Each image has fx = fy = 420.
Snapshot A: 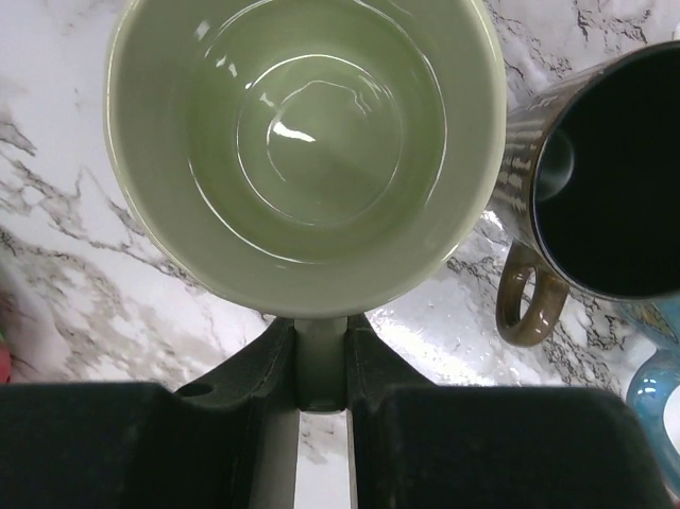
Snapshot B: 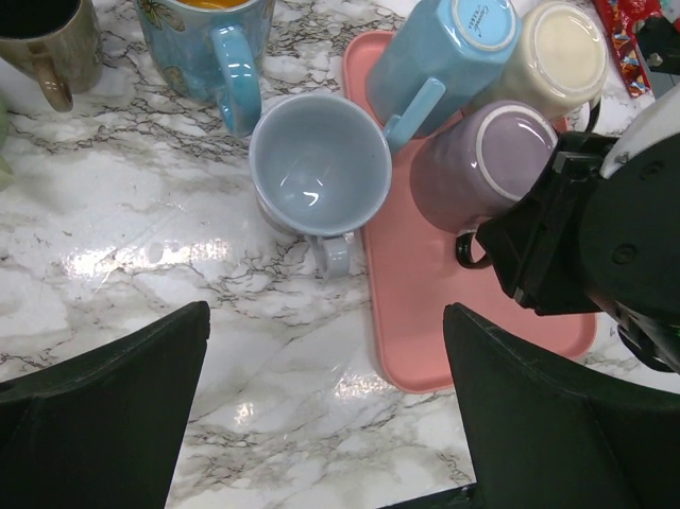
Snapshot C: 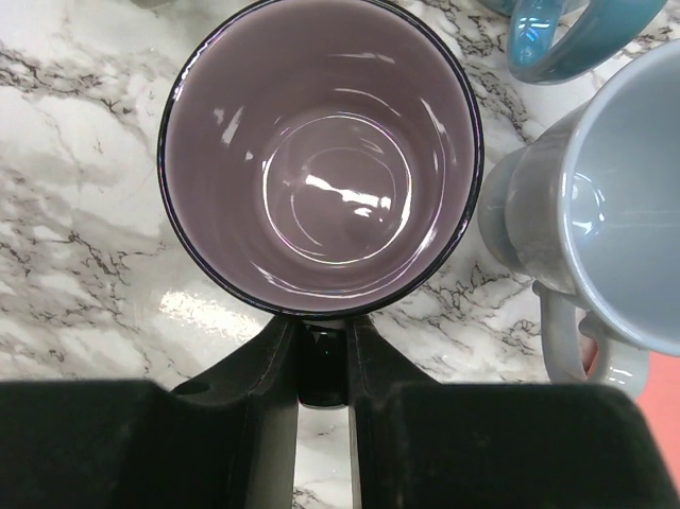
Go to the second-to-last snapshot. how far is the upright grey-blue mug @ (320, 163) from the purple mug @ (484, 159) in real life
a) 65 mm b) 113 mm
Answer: b)
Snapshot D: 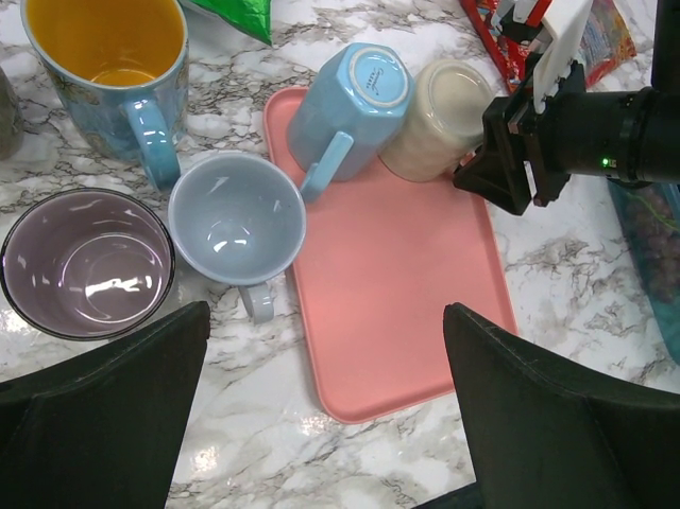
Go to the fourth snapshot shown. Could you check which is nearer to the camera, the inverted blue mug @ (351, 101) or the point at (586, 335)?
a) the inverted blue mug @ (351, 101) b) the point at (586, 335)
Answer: a)
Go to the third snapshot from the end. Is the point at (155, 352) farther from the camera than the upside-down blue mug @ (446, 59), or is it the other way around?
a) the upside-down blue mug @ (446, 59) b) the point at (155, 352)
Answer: a)
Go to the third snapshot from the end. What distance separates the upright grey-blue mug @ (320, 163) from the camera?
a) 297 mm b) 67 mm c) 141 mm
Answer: a)
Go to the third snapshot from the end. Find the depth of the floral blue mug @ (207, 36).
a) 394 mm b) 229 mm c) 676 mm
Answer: b)
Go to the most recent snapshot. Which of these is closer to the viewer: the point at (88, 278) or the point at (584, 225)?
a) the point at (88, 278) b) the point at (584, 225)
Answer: a)
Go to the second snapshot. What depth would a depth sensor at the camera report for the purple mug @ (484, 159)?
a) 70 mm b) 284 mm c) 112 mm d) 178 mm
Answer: b)
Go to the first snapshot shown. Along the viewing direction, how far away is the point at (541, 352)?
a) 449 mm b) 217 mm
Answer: b)
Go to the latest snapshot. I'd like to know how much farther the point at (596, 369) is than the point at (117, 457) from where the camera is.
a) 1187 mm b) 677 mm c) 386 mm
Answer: c)
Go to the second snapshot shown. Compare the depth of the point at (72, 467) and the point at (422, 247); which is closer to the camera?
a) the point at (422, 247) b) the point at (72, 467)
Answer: b)
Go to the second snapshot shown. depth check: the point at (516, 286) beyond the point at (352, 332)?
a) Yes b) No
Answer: b)
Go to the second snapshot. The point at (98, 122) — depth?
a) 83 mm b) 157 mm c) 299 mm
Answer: c)
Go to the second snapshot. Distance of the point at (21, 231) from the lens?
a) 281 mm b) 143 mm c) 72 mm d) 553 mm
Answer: a)
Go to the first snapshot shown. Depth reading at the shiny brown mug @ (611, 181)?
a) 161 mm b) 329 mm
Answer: a)
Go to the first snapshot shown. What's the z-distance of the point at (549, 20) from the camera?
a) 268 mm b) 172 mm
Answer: b)
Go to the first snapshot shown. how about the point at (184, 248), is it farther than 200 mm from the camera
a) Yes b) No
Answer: b)
